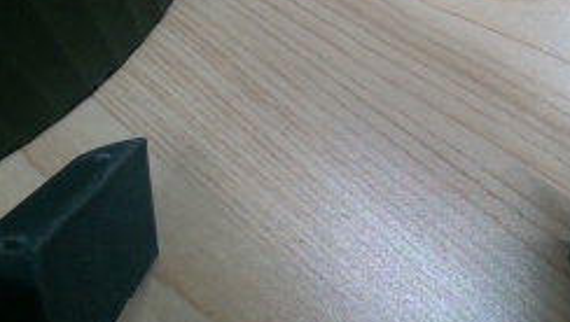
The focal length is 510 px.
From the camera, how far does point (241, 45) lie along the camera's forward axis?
124 millimetres

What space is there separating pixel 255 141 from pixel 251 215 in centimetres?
1.7

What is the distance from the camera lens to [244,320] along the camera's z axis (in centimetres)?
9.7

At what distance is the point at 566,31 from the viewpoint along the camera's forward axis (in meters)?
0.119

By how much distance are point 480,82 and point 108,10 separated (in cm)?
8.4

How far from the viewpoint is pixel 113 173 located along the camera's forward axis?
0.254 ft

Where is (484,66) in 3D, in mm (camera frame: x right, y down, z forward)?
(47, -22, 116)

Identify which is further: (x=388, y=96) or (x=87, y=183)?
(x=388, y=96)

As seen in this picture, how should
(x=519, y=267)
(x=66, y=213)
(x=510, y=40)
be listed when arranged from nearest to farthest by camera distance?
(x=66, y=213) < (x=519, y=267) < (x=510, y=40)

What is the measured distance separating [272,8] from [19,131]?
6.5cm

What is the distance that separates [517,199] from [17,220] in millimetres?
89

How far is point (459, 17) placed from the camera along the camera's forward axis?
0.123 meters

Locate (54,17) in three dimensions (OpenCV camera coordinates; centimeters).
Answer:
(-4.4, -2.8, 10.0)

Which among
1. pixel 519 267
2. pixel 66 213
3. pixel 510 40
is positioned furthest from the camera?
pixel 510 40

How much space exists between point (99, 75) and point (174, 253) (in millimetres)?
46

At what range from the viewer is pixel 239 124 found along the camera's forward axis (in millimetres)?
115

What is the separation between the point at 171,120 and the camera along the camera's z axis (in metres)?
0.116

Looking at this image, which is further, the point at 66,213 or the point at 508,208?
the point at 508,208

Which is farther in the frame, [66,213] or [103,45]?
[103,45]

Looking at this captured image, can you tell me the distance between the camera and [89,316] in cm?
7.2

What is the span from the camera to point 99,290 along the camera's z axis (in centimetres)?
7.4

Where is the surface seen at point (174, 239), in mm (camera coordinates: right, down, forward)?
(-22, 16, 105)
